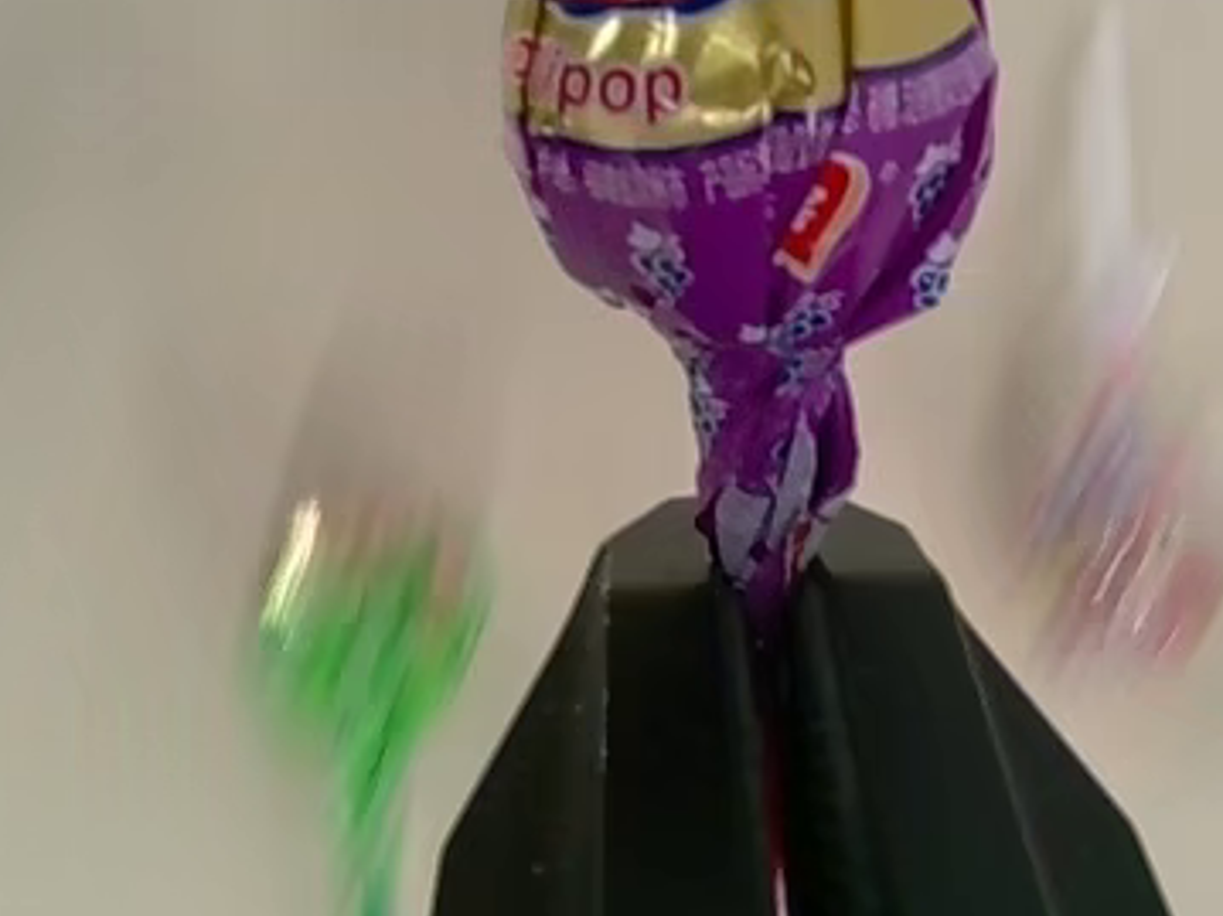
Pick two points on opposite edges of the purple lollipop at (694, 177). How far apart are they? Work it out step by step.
True size ≈ 2.8 cm
Endpoints: (504, 85), (943, 297)
Size in the image = √((943 - 504)² + (297 - 85)²) = 488 px
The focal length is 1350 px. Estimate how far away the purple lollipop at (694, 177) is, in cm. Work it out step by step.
Distance = focal length · true size / size in the image = 1350 · 2.8 / 488 = 7.7 cm
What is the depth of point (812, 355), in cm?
7.7
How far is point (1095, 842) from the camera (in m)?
0.066
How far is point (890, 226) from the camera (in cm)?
7.5
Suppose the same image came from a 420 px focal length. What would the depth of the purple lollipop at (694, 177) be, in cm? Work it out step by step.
Distance = focal length · true size / size in the image = 420 · 2.8 / 488 = 2.4 cm
